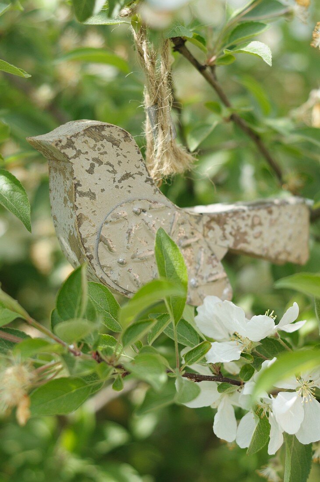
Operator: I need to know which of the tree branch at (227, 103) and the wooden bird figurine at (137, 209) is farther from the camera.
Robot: The tree branch, it's more distant.
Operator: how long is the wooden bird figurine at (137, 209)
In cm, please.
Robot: It's 11.4 centimeters long.
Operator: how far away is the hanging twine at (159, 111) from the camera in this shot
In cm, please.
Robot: Maybe 27.7 centimeters.
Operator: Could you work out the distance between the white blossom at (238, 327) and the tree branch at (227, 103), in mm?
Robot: ~138 millimeters
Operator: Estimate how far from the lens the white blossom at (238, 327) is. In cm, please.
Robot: It's about 25.9 centimeters away.
